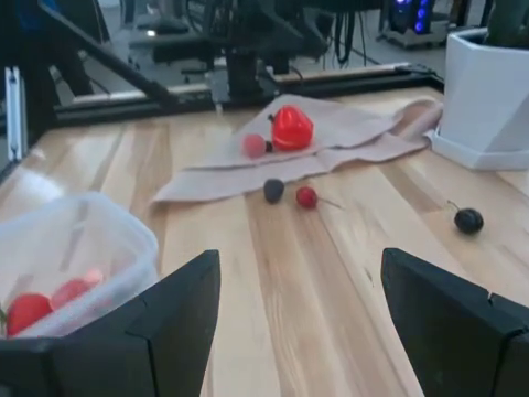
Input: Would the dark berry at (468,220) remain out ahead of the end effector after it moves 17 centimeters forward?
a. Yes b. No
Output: a. Yes
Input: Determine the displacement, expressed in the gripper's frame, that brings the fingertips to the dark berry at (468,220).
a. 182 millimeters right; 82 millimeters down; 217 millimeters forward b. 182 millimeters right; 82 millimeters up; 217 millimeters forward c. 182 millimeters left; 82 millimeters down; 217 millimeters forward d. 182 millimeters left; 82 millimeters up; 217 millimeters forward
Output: a. 182 millimeters right; 82 millimeters down; 217 millimeters forward
